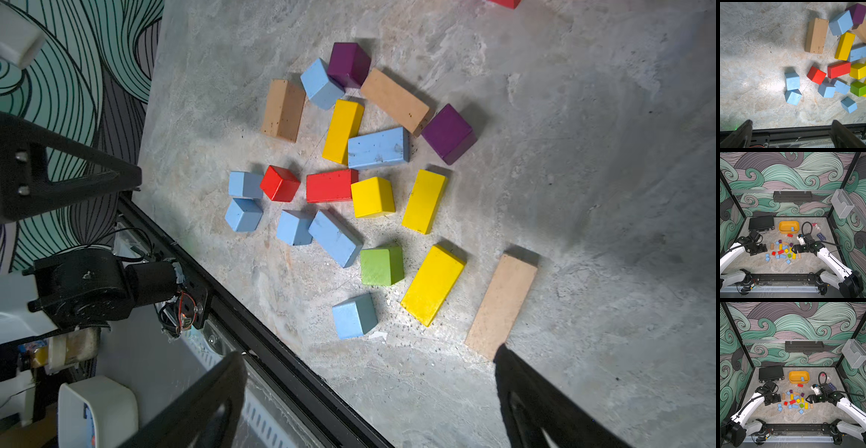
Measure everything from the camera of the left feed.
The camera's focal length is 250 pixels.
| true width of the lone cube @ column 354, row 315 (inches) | 1.6 |
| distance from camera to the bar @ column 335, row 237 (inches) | 10.4 |
